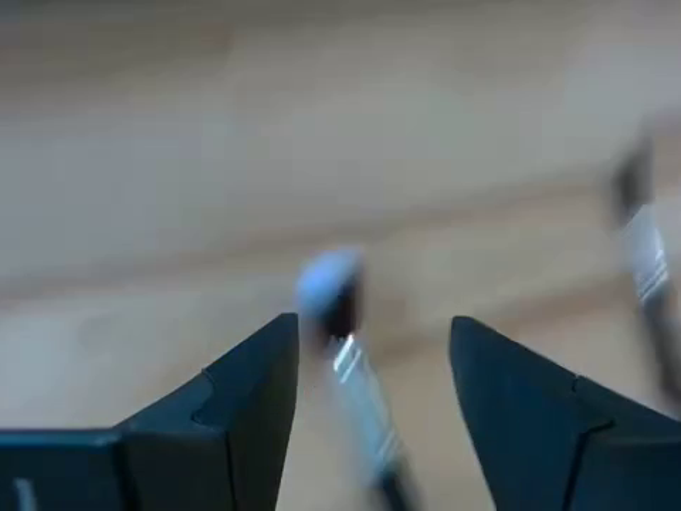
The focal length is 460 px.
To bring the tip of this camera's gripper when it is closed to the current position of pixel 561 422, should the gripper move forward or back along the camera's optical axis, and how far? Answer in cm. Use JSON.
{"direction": "back", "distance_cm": 4.6}

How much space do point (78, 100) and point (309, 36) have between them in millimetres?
72

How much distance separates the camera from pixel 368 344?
0.504ft

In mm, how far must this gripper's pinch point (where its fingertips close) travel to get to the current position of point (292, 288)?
48

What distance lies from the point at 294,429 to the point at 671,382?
14.3 cm

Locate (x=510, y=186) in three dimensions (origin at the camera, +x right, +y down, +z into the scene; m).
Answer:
(0.058, -0.024, 0.158)

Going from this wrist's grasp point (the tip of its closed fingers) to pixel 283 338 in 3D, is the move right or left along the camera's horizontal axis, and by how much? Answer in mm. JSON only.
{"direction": "left", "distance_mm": 21}

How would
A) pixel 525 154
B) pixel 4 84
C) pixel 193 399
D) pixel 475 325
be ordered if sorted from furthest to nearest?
pixel 525 154
pixel 4 84
pixel 475 325
pixel 193 399

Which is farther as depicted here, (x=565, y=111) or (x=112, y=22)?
(x=565, y=111)

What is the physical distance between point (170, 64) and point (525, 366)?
129 millimetres

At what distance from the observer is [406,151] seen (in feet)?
0.497

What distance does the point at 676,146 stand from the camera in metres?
0.167

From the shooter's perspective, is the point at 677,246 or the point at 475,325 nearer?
the point at 475,325

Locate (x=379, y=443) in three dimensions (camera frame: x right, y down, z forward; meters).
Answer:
(0.013, 0.064, 0.156)

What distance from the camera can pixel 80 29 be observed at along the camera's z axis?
135 mm

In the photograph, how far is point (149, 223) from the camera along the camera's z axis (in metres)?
0.141

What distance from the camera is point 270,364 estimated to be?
3.01 inches

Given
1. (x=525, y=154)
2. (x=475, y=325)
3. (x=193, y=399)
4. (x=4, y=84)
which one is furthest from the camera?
(x=525, y=154)

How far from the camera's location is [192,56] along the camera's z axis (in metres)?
0.140

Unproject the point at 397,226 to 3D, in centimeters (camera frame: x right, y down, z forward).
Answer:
(1.9, -1.0, 15.3)

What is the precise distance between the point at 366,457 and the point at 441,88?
0.415ft

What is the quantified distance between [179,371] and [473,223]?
0.108 m

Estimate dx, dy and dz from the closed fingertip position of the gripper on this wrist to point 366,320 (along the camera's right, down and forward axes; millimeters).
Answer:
(-2, 1, 44)

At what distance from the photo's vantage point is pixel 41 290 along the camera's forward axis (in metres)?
0.138

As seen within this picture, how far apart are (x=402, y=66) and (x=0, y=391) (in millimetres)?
161

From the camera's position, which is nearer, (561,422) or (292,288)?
(561,422)

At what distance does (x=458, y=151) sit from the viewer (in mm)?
154
